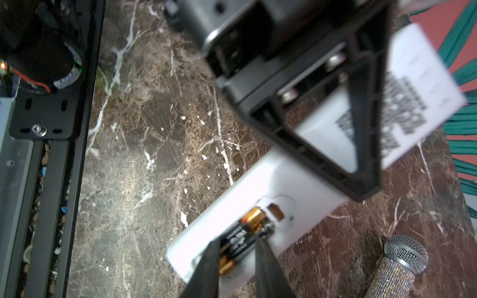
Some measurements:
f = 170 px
(1) Determine the lateral and vertical displacement of the end effector required to align it with the microphone located at 405,261 in the gripper's own frame. (Unit: metres) Answer in a sentence.
Solution: The in-plane displacement between the gripper axis and the microphone located at 405,261 amounts to 0.257 m right and 0.160 m down.
(2) fingertips to the microphone located at 405,261, forward component along the gripper's axis only? (Unit: metres) Answer in a sentence.
Solution: The remaining forward travel before the fingers are even with the microphone located at 405,261 is 0.092 m.
